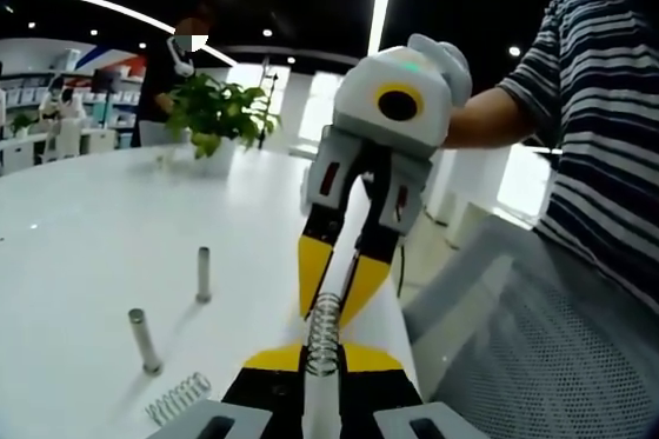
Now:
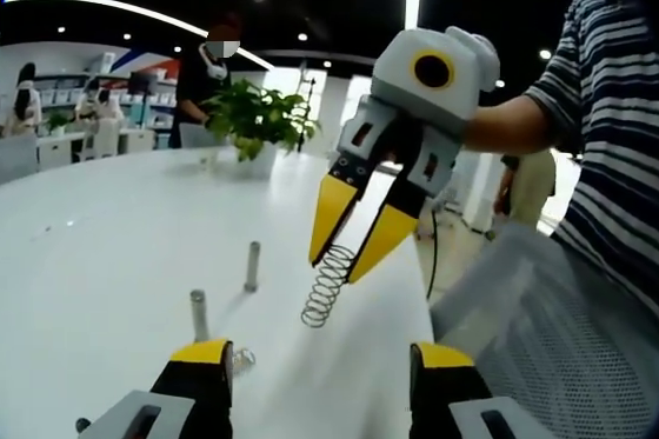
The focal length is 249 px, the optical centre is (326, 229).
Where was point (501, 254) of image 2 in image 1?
[478, 250]
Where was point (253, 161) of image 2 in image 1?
[210, 158]
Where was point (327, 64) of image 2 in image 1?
[291, 60]
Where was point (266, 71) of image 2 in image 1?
[229, 67]
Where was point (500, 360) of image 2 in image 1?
[482, 359]
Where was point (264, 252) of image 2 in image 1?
[215, 258]
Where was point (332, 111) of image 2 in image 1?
[294, 105]
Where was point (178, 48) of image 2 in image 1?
[143, 45]
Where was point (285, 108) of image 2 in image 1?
[244, 102]
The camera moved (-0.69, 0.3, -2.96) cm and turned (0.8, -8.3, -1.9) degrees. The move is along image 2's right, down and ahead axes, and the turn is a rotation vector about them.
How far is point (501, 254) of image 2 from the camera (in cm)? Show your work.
Match in image 1: (478, 250)
Lens distortion: too large to triangulate
Depth: about 25.0 cm
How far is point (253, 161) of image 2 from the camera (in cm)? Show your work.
Match in image 1: (210, 158)
Lens distortion: too large to triangulate
Depth: about 74.4 cm
